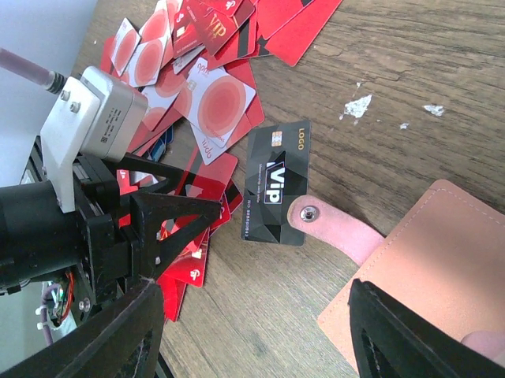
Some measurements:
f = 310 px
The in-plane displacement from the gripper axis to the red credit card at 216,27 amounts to 3.5 cm left and 8.6 cm up.
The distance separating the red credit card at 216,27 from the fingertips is 25.5 cm.
